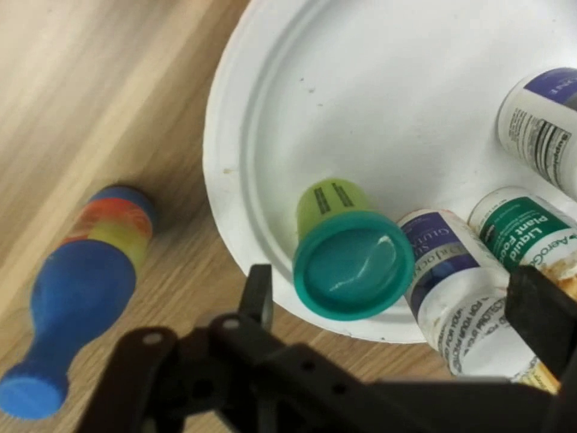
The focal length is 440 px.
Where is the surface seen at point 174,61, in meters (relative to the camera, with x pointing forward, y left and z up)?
(0.187, 0.047, 0.065)

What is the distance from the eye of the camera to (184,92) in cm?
19.4

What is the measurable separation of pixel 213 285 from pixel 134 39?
12.8 cm

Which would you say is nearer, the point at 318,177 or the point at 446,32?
the point at 446,32

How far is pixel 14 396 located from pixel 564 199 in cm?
25.4

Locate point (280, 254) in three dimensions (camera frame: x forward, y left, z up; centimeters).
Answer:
(22.5, 0.4, -1.9)

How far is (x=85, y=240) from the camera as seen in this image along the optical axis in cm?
16.6

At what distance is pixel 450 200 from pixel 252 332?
0.516ft

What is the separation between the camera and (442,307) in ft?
0.586

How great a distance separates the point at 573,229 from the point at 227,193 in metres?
0.152

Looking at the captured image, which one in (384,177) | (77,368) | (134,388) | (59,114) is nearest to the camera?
(134,388)

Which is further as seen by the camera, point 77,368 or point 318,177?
point 77,368

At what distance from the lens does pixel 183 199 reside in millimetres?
218

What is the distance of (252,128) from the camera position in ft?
0.615

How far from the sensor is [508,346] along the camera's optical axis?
0.165 m

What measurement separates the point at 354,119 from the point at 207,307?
132mm

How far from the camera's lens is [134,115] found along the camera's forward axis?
19.7cm

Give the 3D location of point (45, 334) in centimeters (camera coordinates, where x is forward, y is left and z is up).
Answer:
(13.6, 7.3, -3.5)

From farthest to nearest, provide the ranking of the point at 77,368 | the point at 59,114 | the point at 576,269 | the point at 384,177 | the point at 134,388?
the point at 77,368 → the point at 384,177 → the point at 59,114 → the point at 576,269 → the point at 134,388

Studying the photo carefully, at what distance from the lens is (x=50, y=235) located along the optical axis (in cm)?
22.1

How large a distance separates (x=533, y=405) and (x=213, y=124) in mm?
144

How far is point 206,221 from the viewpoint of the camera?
0.737 feet

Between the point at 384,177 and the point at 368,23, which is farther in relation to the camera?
the point at 384,177
